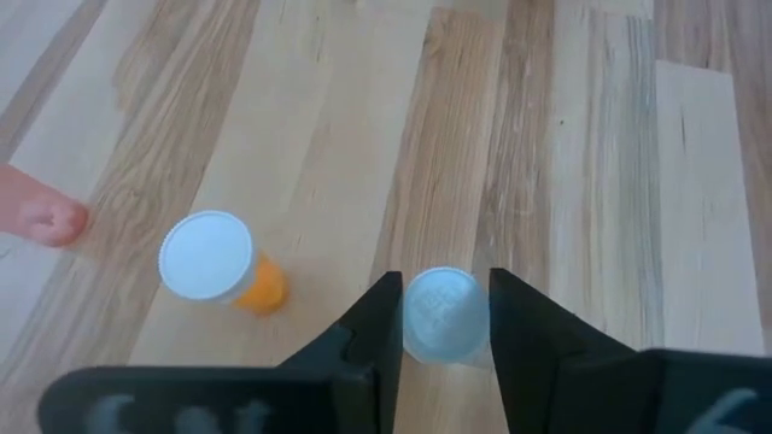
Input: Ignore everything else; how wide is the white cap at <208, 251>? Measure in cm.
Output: 2.7
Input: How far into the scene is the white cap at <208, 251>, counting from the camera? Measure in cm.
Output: 11.0
